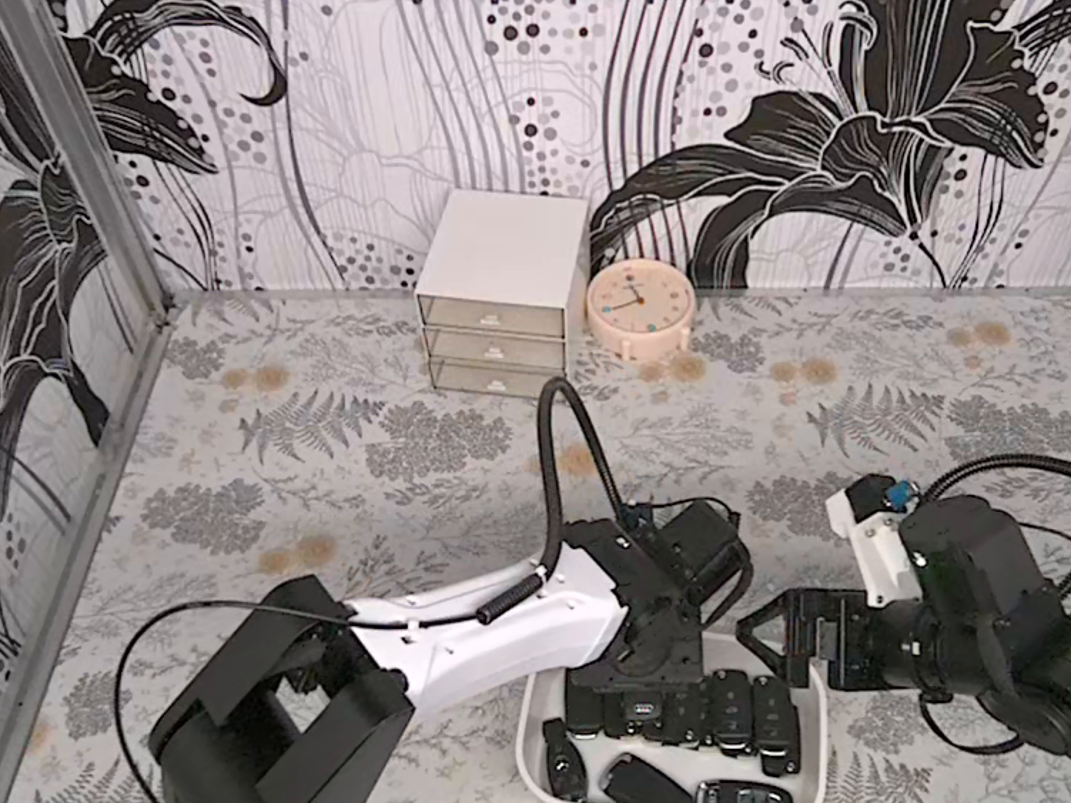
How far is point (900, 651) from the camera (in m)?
0.676
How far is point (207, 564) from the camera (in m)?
1.014
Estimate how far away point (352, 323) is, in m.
1.210
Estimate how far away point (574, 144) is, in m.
1.119
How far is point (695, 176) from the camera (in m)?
1.151
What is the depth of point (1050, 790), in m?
0.864
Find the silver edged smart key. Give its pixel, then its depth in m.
(735, 802), 0.845 m
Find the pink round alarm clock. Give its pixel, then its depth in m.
(638, 310), 1.188 m
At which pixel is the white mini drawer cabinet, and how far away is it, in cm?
(504, 274), 107.2 cm
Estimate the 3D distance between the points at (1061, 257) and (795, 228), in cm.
32.4
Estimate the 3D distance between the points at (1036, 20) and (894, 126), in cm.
16.4
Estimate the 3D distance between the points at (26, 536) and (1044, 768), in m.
0.958
